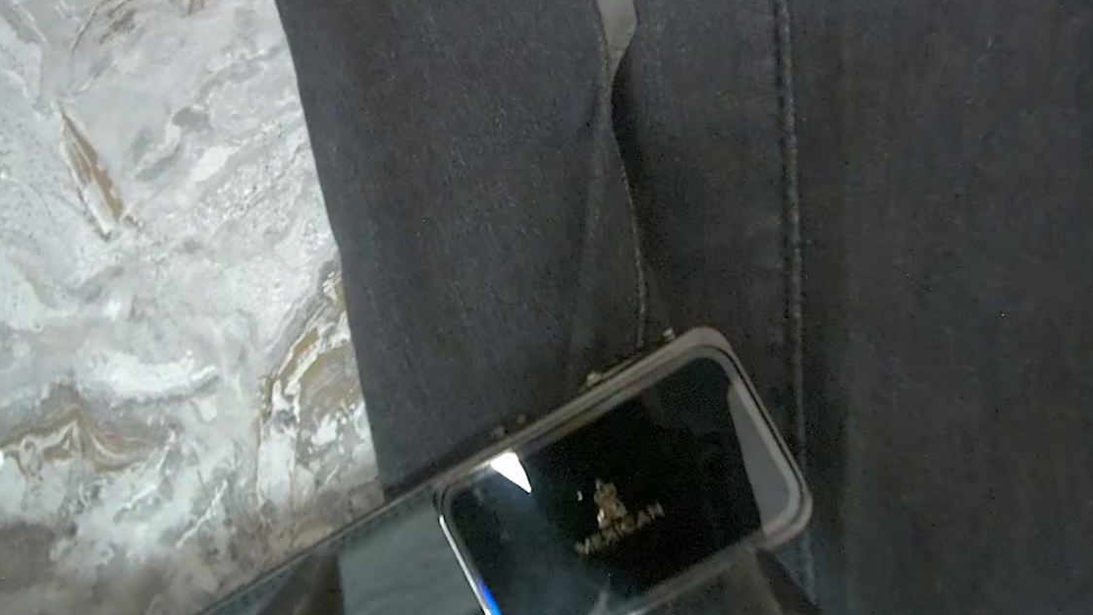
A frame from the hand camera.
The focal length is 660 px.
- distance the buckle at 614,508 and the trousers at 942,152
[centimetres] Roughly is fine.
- 10 cm
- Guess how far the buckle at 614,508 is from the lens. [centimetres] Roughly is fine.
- 13 cm
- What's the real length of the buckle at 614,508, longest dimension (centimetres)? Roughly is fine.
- 7 cm
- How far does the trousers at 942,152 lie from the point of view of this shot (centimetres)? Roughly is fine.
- 14 cm
